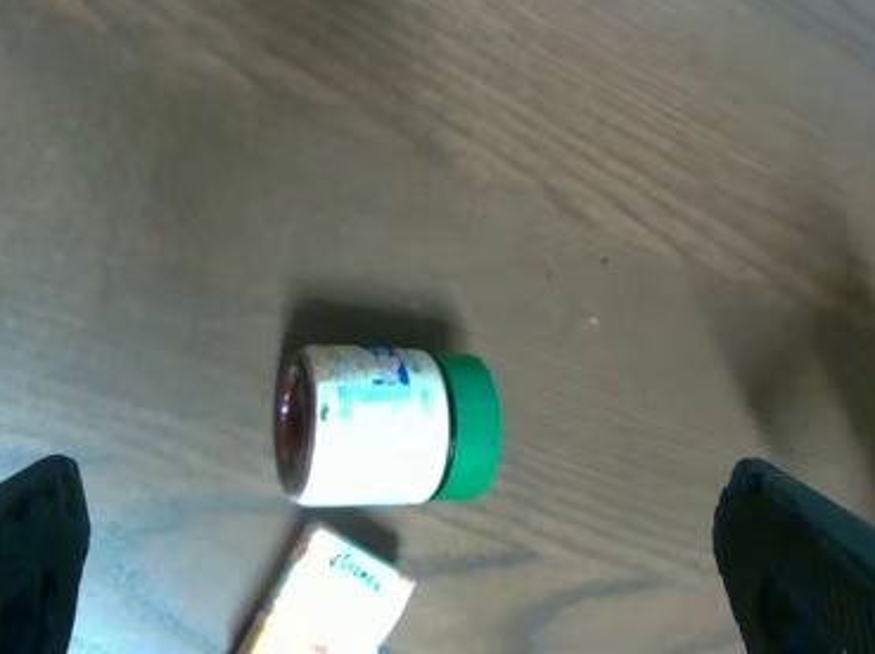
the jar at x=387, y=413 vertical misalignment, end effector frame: Down 5.1 inches.
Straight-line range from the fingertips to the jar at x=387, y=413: 8.5 inches.
